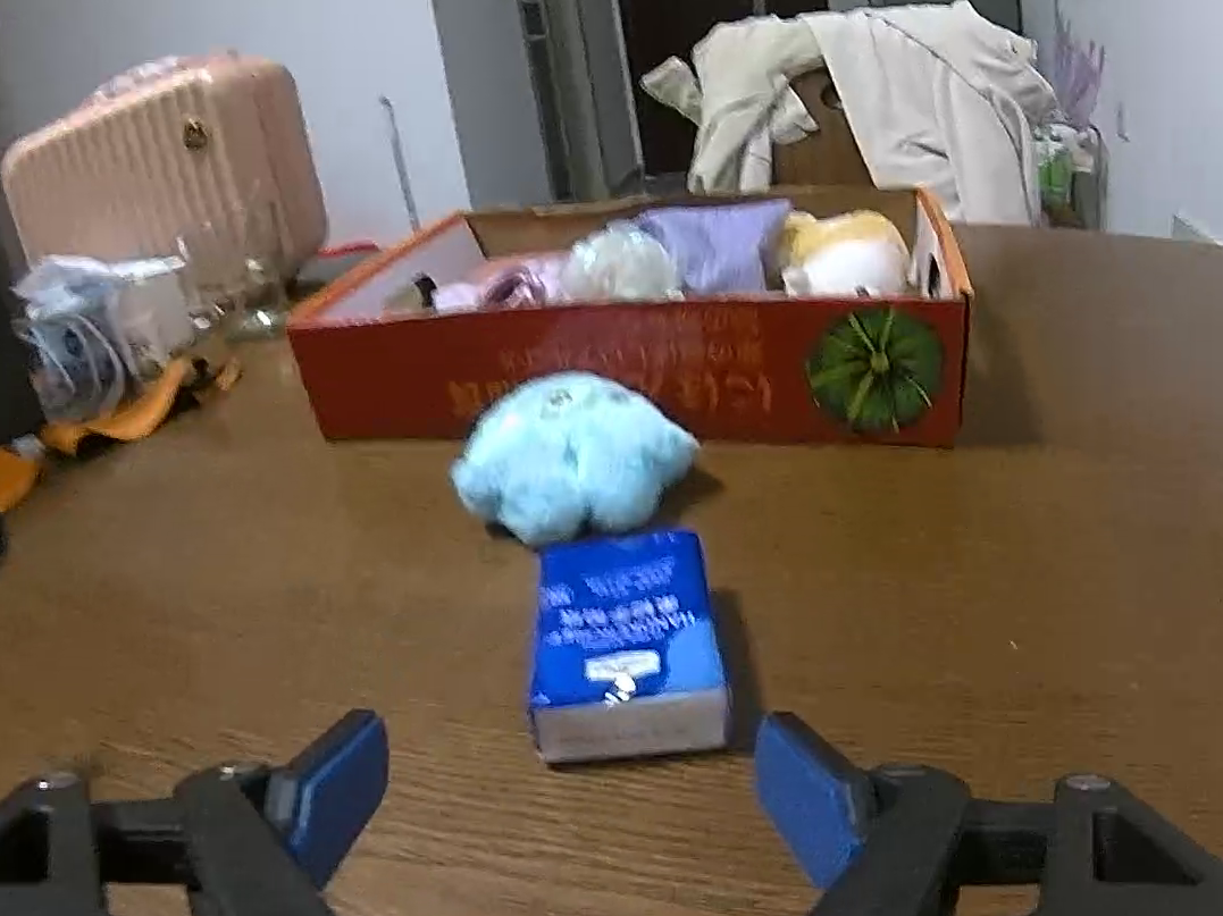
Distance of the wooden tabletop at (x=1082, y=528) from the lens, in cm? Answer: about 28.4 centimeters
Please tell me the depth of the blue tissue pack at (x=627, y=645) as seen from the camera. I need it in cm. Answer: about 23.7 centimeters
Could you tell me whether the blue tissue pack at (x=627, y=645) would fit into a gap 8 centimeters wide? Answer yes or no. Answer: yes
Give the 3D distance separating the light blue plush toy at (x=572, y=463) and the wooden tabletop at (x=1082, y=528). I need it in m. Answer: about 0.202 meters
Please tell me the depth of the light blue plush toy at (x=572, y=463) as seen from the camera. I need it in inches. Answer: about 12.8 inches
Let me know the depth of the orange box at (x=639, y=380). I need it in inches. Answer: about 14.5 inches
